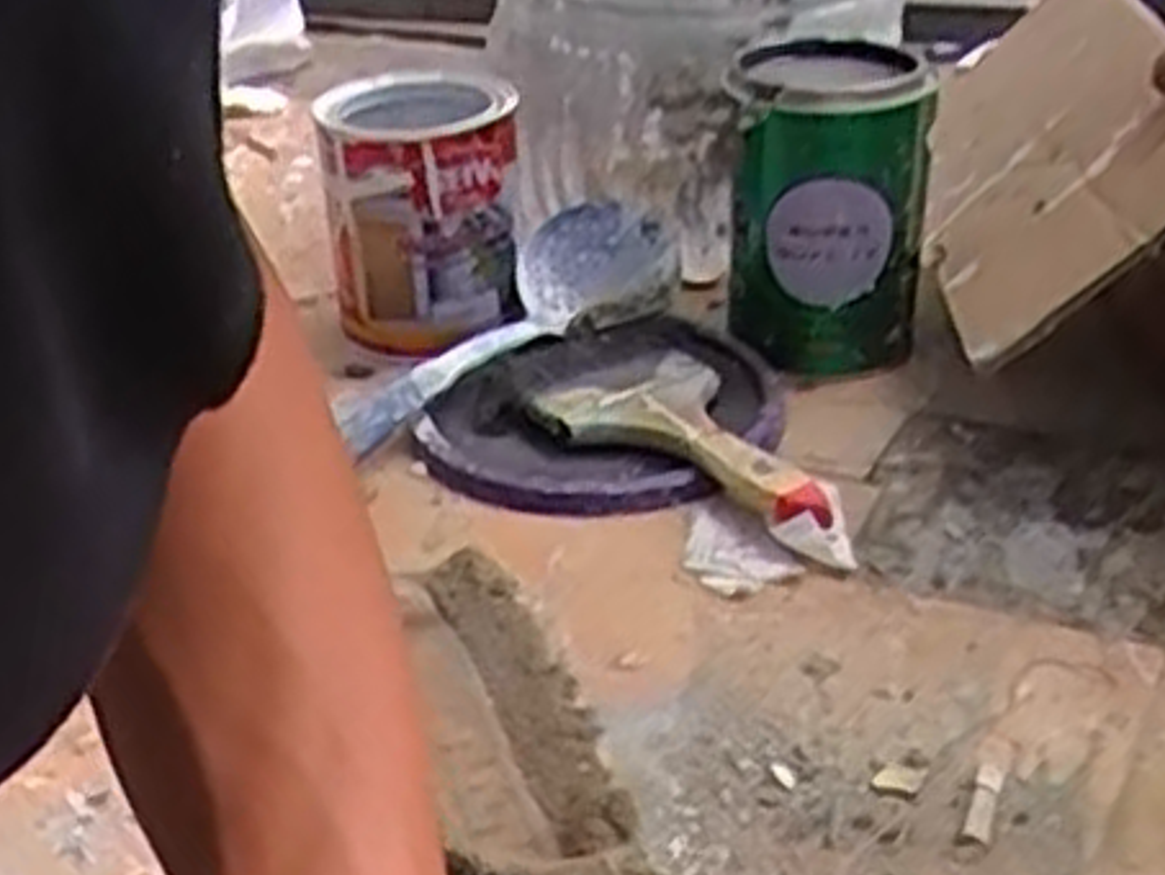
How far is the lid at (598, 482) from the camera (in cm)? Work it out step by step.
Edge pixels: (418, 459), (778, 381)
True size ~ 18.1 cm
Size in pixels = sqrt((778 - 418)**2 + (459 - 381)**2) = 368 px
Focal length ~ 1610 px
Depth = focal length * true size / size in pixels = 1610 * 18.1 / 368 = 79.2 cm
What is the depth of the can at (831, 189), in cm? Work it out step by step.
Edge pixels: (831, 39), (831, 378)
True size ~ 17.5 cm
Size in pixels = 378 - 39 = 339 px
Depth = focal length * true size / size in pixels = 1610 * 17.5 / 339 = 83.1 cm
